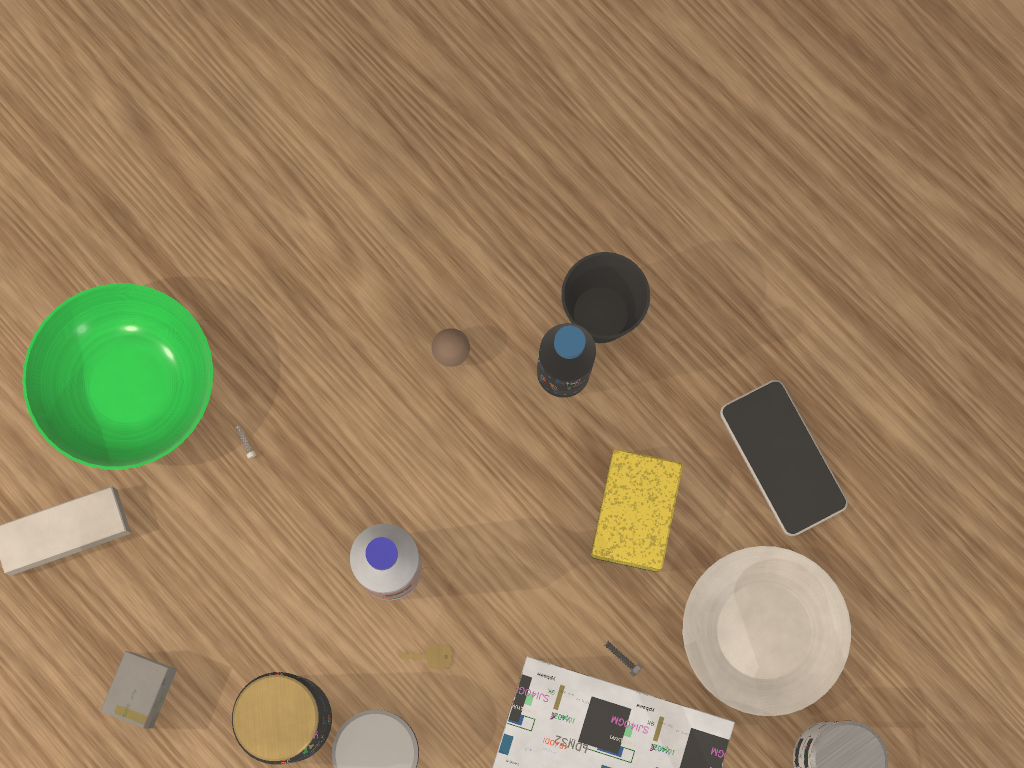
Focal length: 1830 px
<question>Depth of the bottle at pixel 565,360 from the viewer? (in feet) Digits only.</question>
<answer>5.8</answer>
<question>i wonder if the box at pixel 138,690 is wider than 0.09 ft</question>
<answer>yes</answer>
